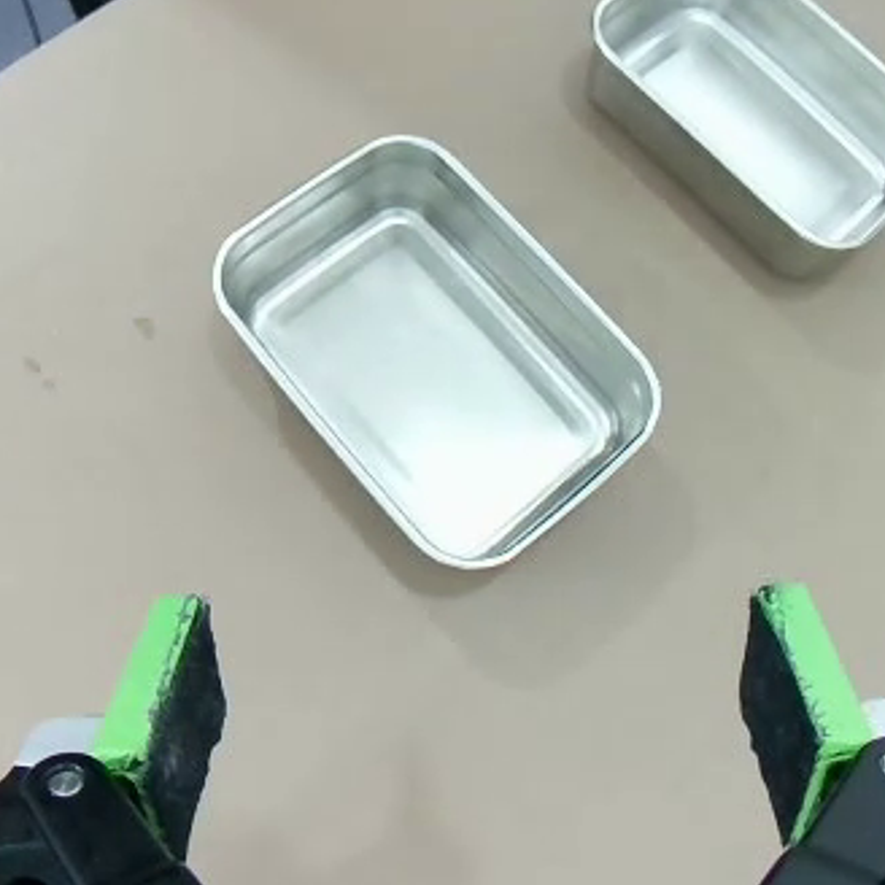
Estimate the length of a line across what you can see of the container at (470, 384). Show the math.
Physical size ≈ 18.9 cm
Opposite edges: (299, 188), (575, 503)
Size in pixels = √((575 − 299)² + (503 − 188)²) = 419 px
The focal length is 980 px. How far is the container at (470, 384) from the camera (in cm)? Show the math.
Distance from the camera = focal length × physical size ÷ size in pixels = 980 × 18.9 ÷ 419 = 44.2 cm
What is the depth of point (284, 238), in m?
0.455
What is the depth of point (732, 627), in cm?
43.0
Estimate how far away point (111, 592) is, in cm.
41.5
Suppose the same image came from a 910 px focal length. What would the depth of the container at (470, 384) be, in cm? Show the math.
Distance from the camera = focal length × physical size ÷ size in pixels = 910 × 18.9 ÷ 419 = 41.0 cm
